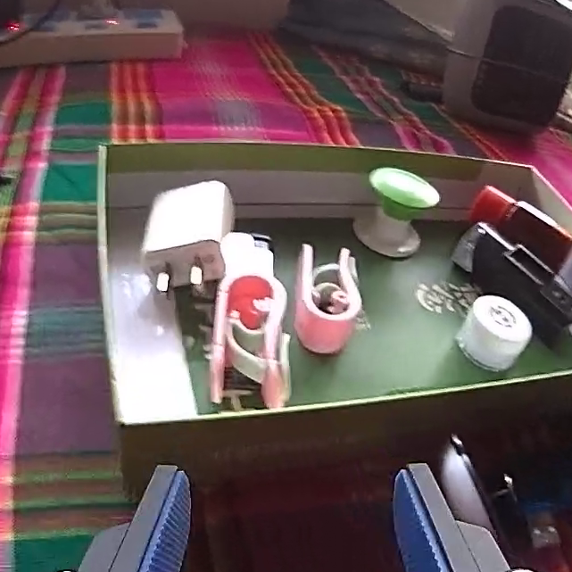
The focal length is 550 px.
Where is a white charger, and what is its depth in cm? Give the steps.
Location: (187, 223)
Endpoints: (142, 246), (232, 228)
Apparent span = sqrt((232 - 142)^2 + (246 - 228)^2) = 92 px
Real span ≈ 3.6 cm
Distance = focal length * real span / apparent span = 550 * 3.6 / 92 = 21.5 cm
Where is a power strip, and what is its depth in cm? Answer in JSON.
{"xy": [133, 34], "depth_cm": 37.8}
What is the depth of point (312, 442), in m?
0.16
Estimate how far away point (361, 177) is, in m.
0.27
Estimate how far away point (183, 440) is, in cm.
14.2
